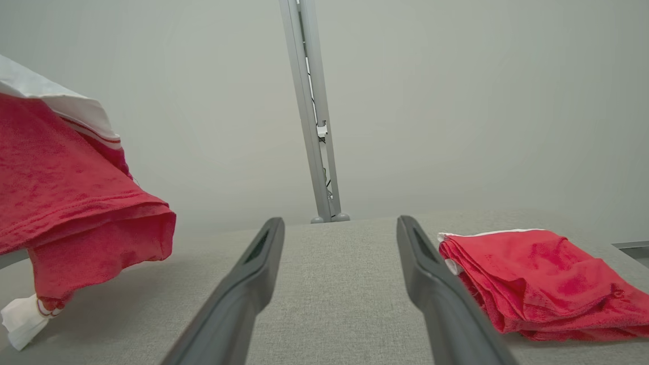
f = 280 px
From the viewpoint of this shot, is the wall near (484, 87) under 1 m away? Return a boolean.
True
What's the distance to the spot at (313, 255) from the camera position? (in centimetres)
That's 38.2 cm.
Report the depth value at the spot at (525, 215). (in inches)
It's roughly 16.6 in from the lens.
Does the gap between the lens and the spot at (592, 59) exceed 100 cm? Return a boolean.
False
